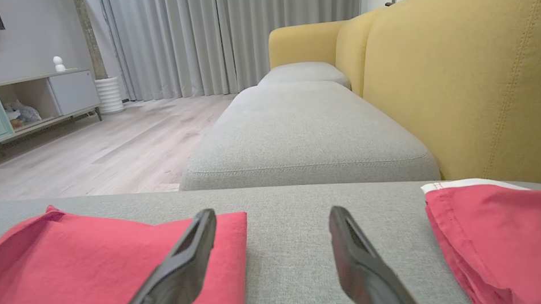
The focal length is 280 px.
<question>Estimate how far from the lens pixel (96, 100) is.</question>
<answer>2793 mm</answer>
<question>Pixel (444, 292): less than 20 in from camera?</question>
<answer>Yep</answer>
